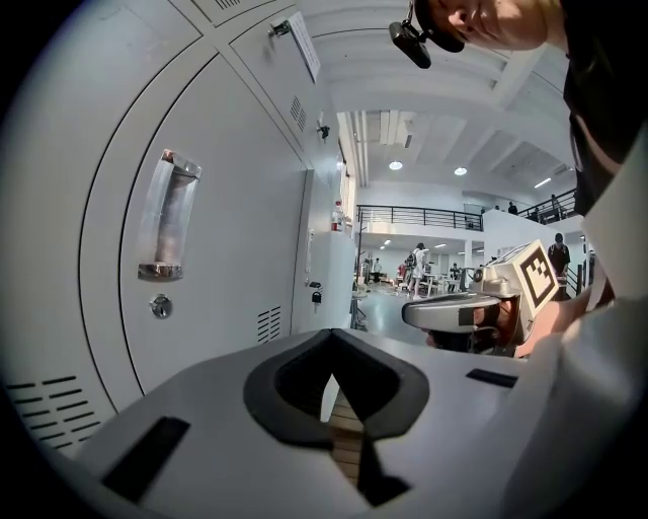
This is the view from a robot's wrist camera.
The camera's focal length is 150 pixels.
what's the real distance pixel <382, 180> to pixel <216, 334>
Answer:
7351 mm
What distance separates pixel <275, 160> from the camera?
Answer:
236 mm
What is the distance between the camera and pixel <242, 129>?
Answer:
152 mm
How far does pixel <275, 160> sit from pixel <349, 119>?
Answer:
4724 mm
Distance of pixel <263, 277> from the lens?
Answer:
237 mm
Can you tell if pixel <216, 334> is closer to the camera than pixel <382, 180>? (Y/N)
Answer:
Y
